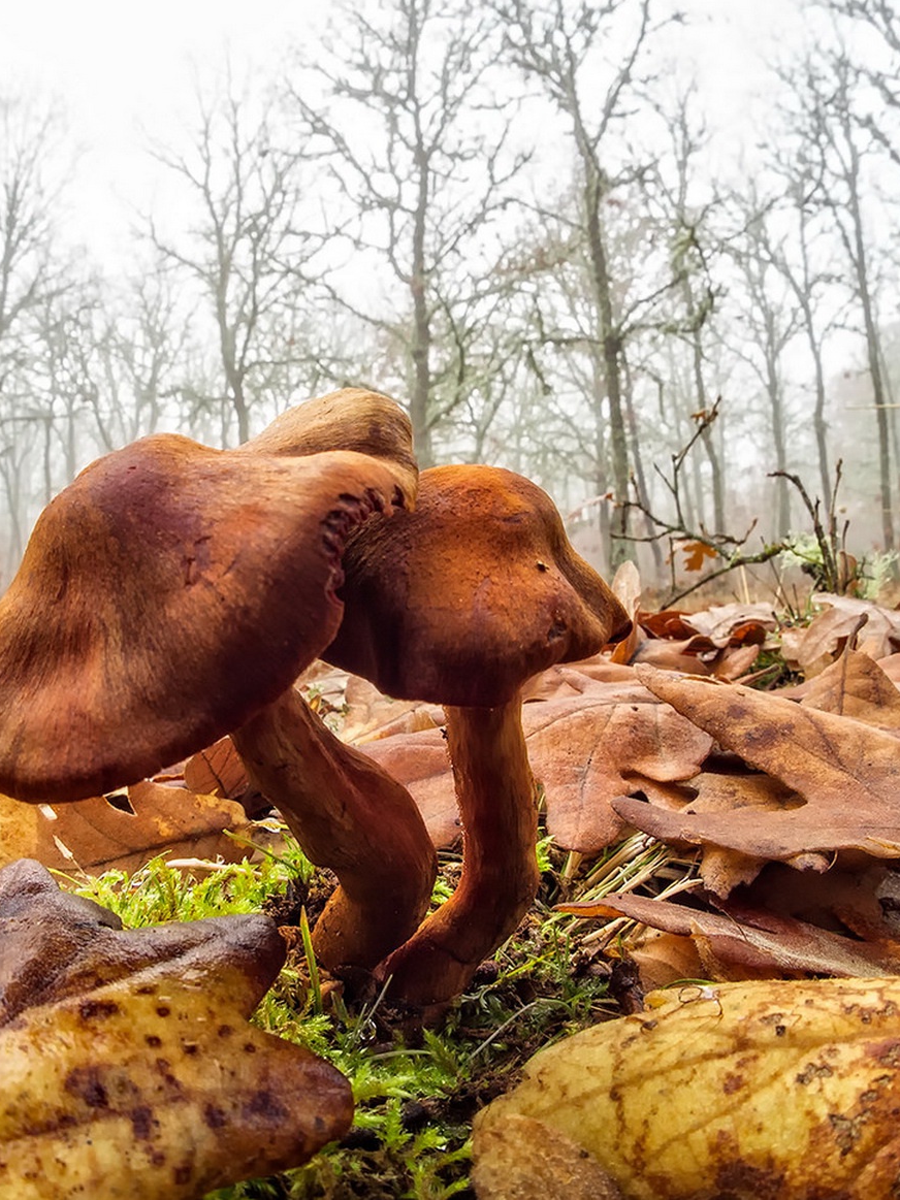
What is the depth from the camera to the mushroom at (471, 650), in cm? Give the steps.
Opposite edges: (550, 498), (378, 978)
Physical size across the line of sight ≈ 6.6 cm
Size in pixels = √((550 − 378)² + (978 − 498)²) = 510 px
Focal length ≈ 940 px
Depth = focal length × physical size ÷ size in pixels = 940 × 6.6 ÷ 510 = 12.2 cm
